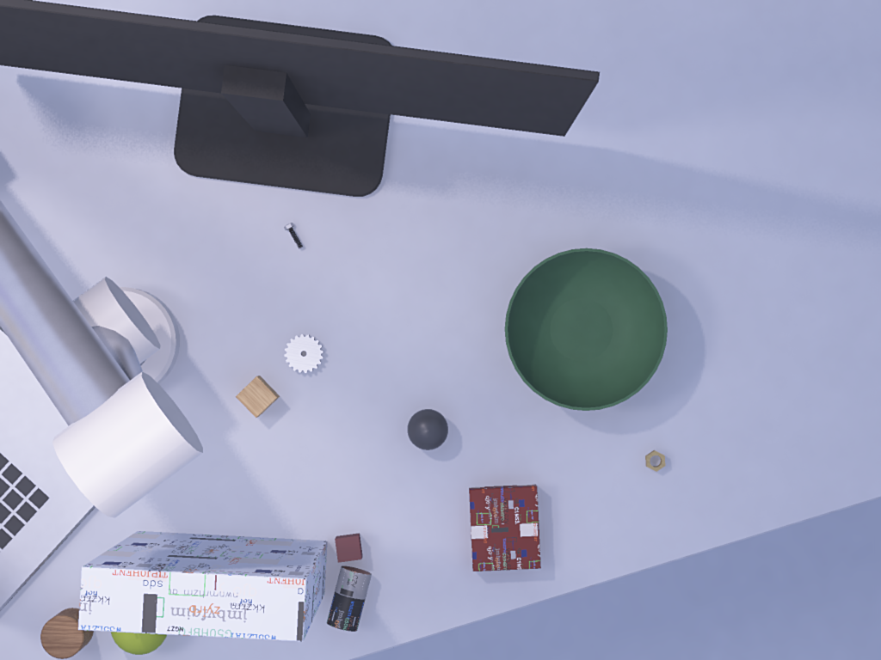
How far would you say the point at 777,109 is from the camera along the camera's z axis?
173.8 centimetres

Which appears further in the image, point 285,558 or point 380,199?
point 380,199

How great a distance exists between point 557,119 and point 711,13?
0.291 metres

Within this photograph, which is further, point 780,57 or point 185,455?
point 780,57

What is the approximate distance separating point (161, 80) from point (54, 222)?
218mm

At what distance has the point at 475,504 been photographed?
5.610 feet

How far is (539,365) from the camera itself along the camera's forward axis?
1.721 metres

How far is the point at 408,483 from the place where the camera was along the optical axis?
68.35 inches

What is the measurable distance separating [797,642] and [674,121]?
0.978 m

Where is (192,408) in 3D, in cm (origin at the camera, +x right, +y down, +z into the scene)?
(-26.1, 8.3, 173.6)

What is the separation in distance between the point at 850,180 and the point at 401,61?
0.620m

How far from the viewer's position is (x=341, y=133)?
5.668 ft

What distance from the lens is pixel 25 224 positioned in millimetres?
1737

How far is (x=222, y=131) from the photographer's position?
172.8 centimetres

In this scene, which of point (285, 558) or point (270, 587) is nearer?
point (270, 587)

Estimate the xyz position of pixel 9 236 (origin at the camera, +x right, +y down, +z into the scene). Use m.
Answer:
(-0.391, -0.085, 1.500)

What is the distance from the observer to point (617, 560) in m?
1.736
